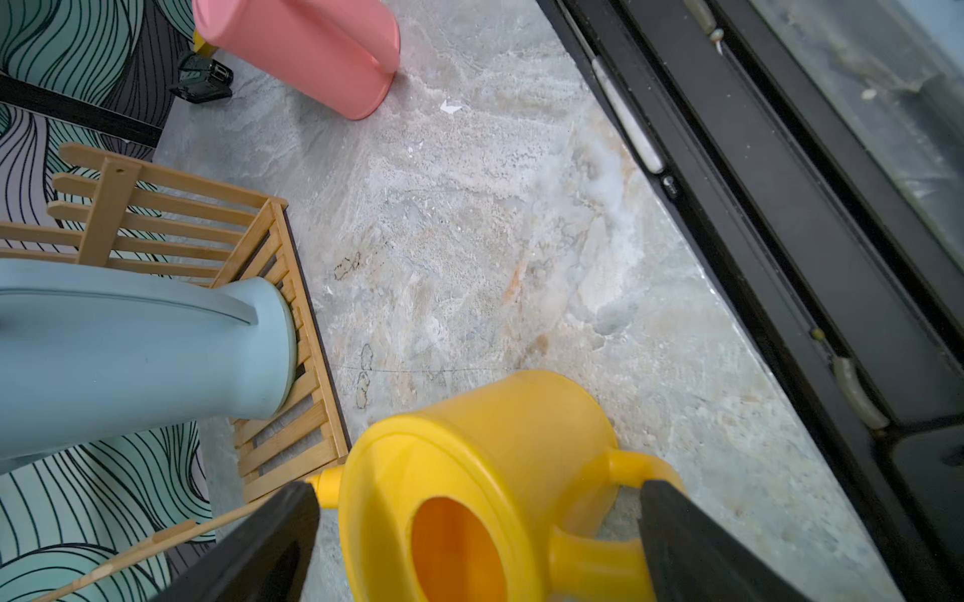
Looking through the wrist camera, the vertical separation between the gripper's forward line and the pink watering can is 0.137 meters up.
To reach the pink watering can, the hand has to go left.
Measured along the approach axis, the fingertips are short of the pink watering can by 0.243 meters.
